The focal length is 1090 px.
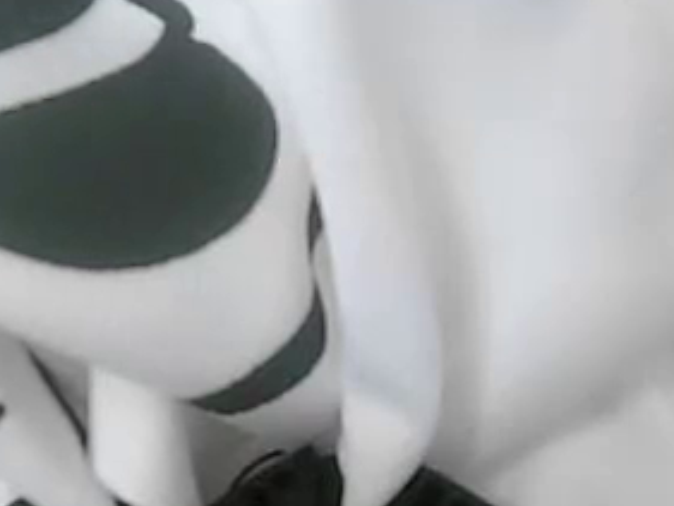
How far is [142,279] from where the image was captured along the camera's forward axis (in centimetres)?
12.6

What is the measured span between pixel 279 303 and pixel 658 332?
0.045 metres

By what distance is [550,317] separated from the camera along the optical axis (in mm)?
125

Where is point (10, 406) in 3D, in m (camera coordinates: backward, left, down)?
(-0.132, 0.039, 0.018)

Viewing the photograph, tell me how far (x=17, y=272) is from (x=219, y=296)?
2.2 centimetres

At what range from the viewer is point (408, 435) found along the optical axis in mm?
124

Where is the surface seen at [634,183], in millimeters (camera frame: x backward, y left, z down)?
(-127, -35, -8)

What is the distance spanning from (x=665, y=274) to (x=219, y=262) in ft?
0.171

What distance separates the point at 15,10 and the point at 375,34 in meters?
0.043

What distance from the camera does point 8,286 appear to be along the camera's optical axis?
12.6cm

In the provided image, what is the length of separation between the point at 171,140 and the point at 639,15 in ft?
0.185

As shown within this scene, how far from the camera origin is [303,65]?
126 mm

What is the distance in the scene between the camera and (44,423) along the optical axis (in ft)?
0.434

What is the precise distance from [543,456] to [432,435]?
1.5 centimetres

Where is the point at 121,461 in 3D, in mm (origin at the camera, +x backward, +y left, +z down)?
(-131, 26, 25)

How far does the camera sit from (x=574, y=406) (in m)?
0.128

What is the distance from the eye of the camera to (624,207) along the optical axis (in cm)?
12.7

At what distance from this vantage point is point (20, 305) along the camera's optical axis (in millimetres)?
126
